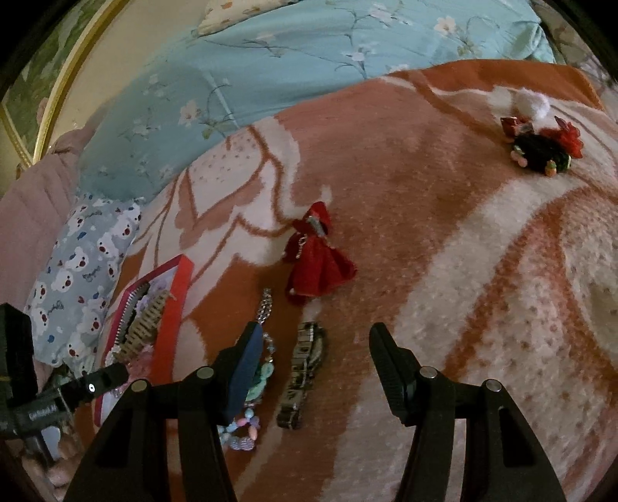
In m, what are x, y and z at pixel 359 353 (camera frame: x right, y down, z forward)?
(0.031, 0.058, 0.150)

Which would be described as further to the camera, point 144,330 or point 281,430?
point 144,330

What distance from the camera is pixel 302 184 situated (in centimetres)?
32.0

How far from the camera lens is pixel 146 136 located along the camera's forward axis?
1.325 feet

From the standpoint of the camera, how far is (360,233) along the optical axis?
0.713 feet

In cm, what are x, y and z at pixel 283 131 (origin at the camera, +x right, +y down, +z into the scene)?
(-5.1, -23.2, 36.5)

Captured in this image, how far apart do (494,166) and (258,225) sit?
29.5cm

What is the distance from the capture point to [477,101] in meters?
0.219

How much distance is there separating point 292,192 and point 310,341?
0.221 metres

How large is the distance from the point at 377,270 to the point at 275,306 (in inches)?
4.27

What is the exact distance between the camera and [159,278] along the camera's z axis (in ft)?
1.103

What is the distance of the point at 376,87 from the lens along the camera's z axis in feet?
1.029

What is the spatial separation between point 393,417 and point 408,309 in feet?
0.231

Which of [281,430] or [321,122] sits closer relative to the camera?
[281,430]

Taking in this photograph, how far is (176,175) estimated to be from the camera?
49.4cm

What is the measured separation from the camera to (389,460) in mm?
89

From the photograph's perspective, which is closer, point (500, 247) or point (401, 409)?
point (401, 409)

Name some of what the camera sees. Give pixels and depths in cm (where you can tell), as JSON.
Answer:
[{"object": "white pom", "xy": [533, 104]}, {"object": "watch", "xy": [305, 371], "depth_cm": 16.1}, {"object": "orange-and-white blanket", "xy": [444, 232], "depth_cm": 16.3}, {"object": "chain", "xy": [265, 305]}, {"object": "bear-print pillow", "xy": [77, 270]}, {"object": "teal floral quilt", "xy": [270, 58]}]
